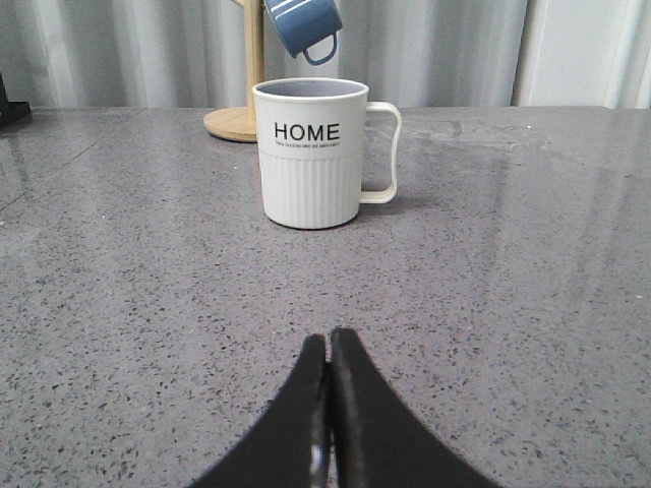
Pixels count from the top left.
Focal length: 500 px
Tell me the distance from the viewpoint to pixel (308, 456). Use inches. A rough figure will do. About 3 in.
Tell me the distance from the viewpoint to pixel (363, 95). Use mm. About 345 mm.
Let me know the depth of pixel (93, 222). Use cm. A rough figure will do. About 38 cm.
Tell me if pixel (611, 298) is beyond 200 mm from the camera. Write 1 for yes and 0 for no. 1
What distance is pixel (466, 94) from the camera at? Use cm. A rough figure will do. About 78 cm.
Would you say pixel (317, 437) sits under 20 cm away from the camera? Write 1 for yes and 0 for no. 1
